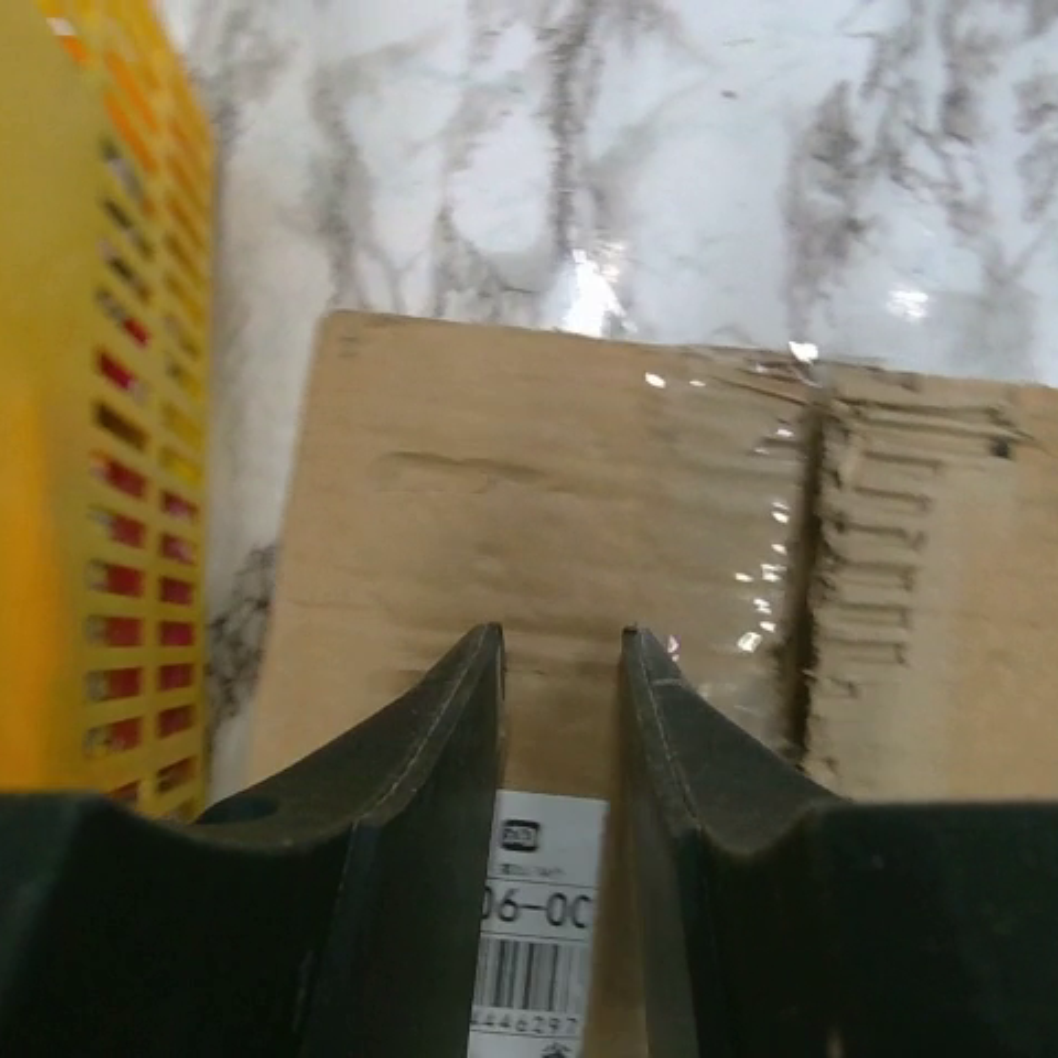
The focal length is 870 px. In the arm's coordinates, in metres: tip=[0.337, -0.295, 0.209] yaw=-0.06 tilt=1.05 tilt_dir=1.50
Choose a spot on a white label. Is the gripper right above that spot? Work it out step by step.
White label: at (545, 838)
Where the gripper would land: (561, 648)
Offset right in the picture ≈ -0.002 m
Offset up in the picture ≈ -0.030 m
Picture right, in the arm's axes = (cos(yaw), sin(yaw)) = (cos(-0.06), sin(-0.06)) = (0.998, -0.060)
Picture up, in the arm's axes = (-sin(yaw), cos(yaw)) = (0.060, 0.998)
Move = offset right · picture right + offset up · picture up = -0.002 · (0.998, -0.060) + (-0.030) · (0.060, 0.998) = (-0.004, -0.030) m
New position = tip + move = (0.337, -0.295) + (-0.004, -0.030) = (0.333, -0.325) m
Distance to move = √((-0.004)² + (-0.030)²) = 0.030 m
Lined up (within 0.02 m)? 0.030 ≥ 0.02, so no
